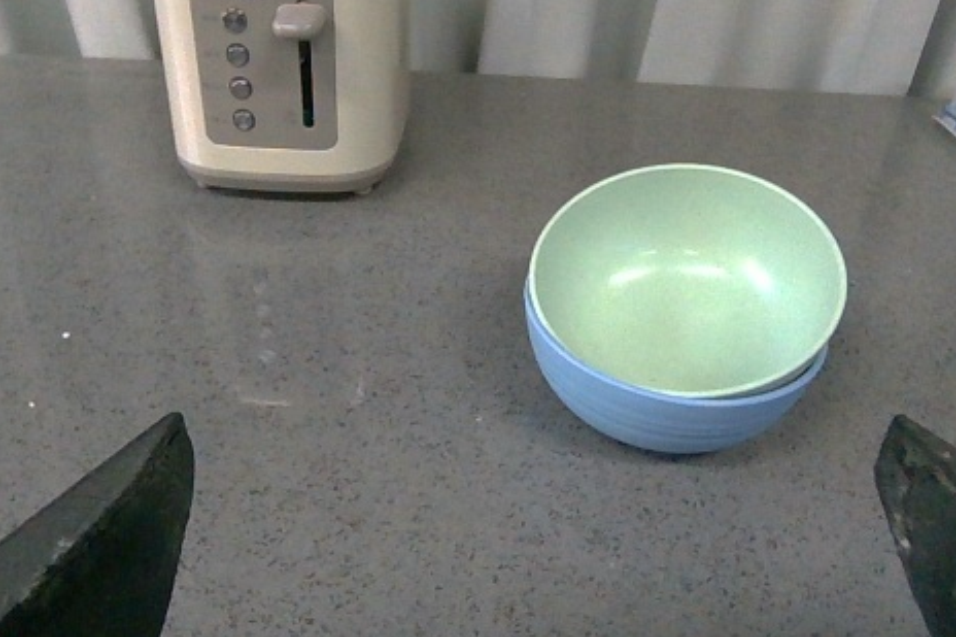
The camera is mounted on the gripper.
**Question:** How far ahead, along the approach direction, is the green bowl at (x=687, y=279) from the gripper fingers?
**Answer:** 0.281 metres ahead.

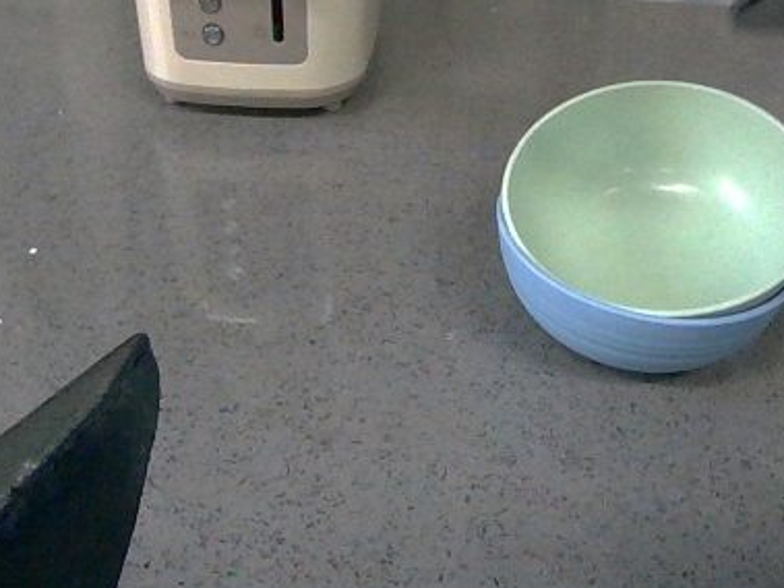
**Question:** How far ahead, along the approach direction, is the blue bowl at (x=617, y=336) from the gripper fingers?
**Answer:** 0.180 metres ahead.

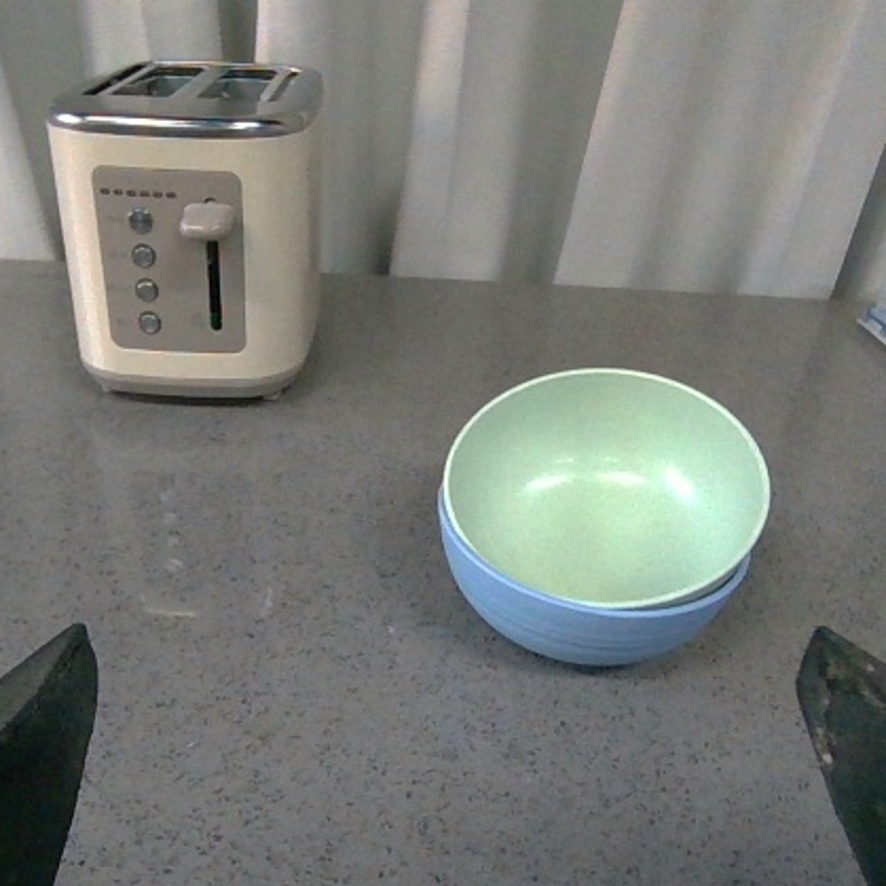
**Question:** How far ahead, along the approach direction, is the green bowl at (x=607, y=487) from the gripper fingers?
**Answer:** 0.280 metres ahead.

